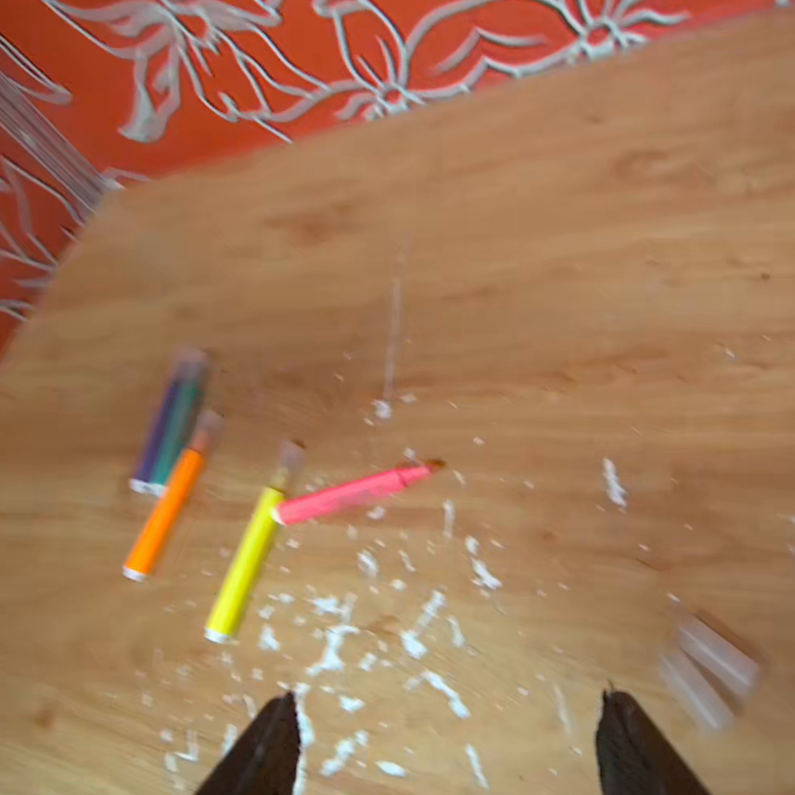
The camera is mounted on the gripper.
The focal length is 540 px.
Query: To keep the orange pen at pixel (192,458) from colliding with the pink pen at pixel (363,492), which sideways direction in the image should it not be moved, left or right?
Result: Right
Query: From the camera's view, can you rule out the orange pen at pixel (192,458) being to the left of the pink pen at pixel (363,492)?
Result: No
